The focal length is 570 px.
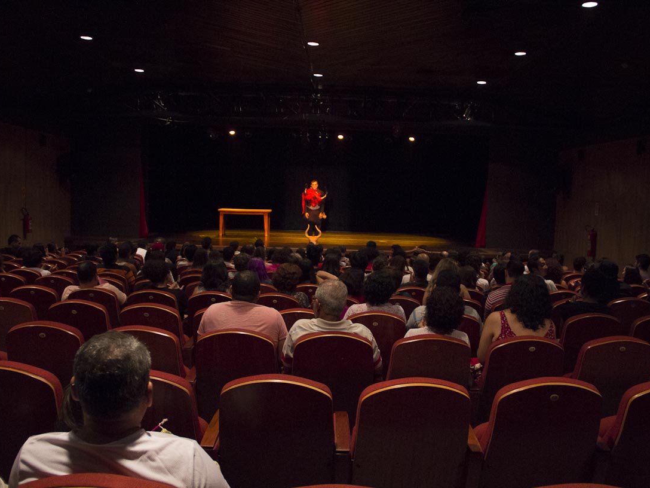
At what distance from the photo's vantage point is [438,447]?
2.14 metres

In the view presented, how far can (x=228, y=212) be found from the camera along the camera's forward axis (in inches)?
594

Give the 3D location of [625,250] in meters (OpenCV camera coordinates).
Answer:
(6.62, 0.15, 12.30)

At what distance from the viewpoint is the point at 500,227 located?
49.3 ft

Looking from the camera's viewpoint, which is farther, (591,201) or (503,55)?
(591,201)

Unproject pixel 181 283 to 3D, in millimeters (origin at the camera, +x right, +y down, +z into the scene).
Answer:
(-1564, 427, 6214)

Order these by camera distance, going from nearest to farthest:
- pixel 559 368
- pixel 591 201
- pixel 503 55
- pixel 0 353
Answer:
pixel 559 368 → pixel 0 353 → pixel 503 55 → pixel 591 201

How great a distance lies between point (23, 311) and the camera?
13.3 ft

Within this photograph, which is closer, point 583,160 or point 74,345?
point 74,345

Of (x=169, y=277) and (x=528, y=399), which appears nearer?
(x=528, y=399)

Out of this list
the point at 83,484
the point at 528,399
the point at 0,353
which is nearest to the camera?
the point at 83,484

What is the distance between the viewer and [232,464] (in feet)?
7.28

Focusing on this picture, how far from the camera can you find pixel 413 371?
2917 millimetres

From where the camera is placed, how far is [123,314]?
3.94 m

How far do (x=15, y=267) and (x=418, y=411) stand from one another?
6475mm

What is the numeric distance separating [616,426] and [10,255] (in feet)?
29.5

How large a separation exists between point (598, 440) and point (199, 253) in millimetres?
5287

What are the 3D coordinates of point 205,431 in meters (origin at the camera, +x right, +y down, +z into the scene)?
(-0.51, 0.80, 2.43)

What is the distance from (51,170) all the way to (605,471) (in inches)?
594

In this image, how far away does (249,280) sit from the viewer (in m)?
3.75

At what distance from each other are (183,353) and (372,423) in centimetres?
211

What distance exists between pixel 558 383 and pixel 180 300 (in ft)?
12.1

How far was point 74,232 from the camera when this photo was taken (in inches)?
606
